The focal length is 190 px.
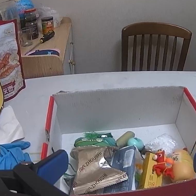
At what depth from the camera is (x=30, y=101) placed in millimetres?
528

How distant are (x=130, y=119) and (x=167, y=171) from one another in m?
0.150

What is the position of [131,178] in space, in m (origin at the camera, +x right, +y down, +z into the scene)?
(0.049, 0.122, 0.272)

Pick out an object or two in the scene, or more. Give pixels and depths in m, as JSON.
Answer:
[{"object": "foil packet", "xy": [94, 171], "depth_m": 0.278}]

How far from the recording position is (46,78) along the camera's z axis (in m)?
0.624

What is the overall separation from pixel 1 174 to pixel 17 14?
0.802m

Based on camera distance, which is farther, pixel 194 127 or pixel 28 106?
pixel 28 106

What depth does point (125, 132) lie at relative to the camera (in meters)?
0.417

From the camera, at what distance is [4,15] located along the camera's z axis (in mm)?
712

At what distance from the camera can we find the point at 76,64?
129.2cm

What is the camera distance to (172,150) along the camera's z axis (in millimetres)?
336

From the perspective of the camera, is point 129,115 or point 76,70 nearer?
point 129,115

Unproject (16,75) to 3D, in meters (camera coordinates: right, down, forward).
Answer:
(-0.241, -0.068, 0.533)

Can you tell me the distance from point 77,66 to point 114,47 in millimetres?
280

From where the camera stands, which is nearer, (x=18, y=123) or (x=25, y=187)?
(x=25, y=187)

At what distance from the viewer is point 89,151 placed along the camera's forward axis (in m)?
0.303

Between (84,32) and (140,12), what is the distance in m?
0.367

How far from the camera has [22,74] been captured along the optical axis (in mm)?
549
